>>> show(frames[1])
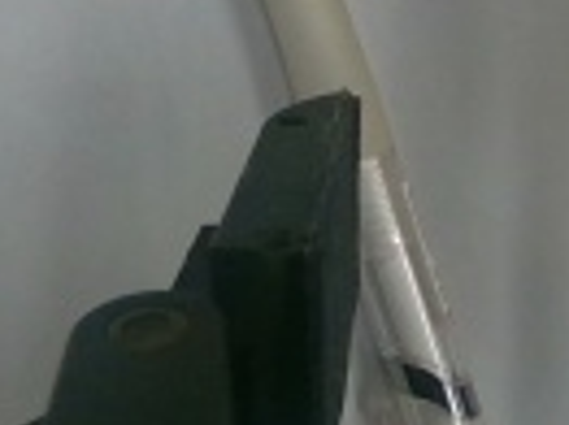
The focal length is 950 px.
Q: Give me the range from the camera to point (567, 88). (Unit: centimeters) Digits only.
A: 15.5
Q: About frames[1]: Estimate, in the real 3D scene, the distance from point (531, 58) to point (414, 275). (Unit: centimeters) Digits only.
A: 4.3
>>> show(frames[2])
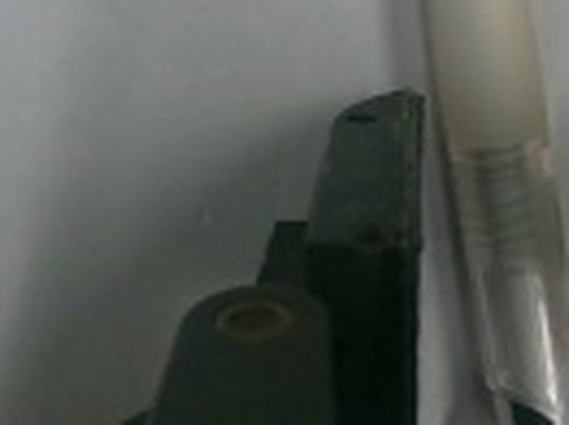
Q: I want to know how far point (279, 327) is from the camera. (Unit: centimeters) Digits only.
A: 6.7
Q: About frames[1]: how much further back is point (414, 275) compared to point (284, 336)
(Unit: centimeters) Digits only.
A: 6.6
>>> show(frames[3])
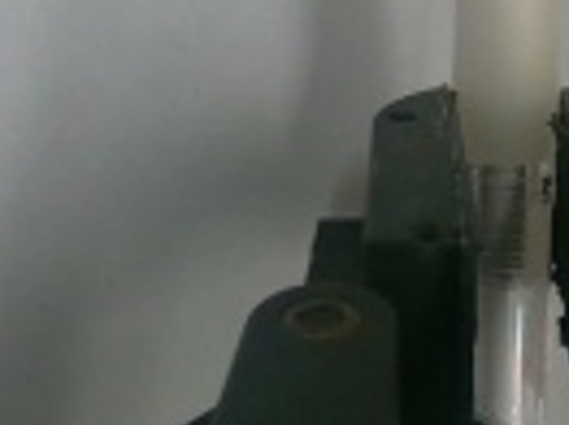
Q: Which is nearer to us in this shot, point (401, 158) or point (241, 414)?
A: point (241, 414)
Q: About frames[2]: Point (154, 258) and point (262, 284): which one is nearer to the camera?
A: point (262, 284)
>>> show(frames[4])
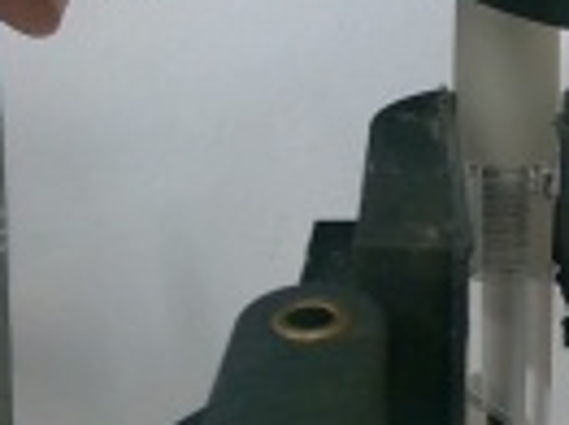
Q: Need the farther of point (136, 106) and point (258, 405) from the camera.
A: point (136, 106)
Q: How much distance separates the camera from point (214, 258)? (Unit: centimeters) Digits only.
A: 27.4
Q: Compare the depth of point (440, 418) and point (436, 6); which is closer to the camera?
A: point (440, 418)
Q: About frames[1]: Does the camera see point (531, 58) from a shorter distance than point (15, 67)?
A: No.
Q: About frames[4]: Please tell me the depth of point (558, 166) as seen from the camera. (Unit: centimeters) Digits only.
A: 9.1
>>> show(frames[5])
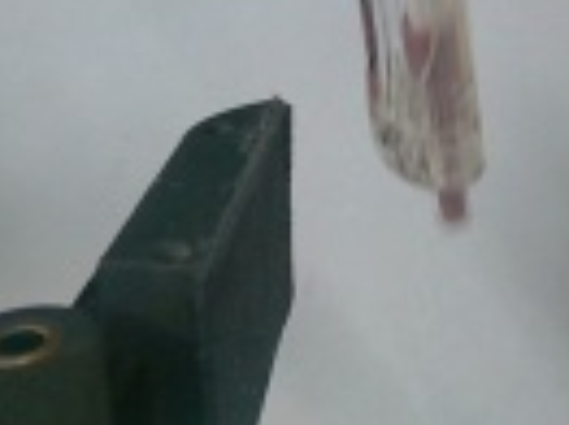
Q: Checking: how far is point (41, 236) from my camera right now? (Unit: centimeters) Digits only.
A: 27.7
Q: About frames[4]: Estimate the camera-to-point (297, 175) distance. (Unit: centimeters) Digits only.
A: 28.6
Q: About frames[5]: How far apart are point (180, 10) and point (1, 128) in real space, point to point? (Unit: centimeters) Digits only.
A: 6.7
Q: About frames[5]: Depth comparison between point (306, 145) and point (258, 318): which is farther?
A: point (306, 145)
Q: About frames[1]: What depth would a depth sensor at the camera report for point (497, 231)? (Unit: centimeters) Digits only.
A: 15.2
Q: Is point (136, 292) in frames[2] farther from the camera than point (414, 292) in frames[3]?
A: Yes.
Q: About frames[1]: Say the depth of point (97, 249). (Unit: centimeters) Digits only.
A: 13.1
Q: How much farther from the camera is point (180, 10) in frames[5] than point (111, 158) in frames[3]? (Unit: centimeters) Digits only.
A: 20.8
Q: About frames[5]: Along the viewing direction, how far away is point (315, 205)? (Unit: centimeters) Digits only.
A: 24.3
